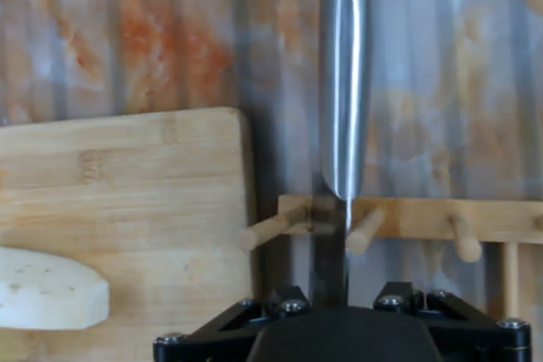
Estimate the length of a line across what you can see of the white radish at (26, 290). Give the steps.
True span ≈ 4.6 cm
Endpoints: (22, 328), (32, 250)
Apparent span = √((32 − 22)² + (328 − 250)²) = 79 px
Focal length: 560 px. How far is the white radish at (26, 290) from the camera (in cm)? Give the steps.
Distance = focal length × true span / apparent span = 560 × 4.6 / 79 = 32.6 cm
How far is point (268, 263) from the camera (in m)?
0.33
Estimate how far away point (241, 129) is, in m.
0.32
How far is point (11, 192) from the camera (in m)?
0.34
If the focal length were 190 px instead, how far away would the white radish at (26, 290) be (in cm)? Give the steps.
Distance = focal length × true span / apparent span = 190 × 4.6 / 79 = 11.1 cm
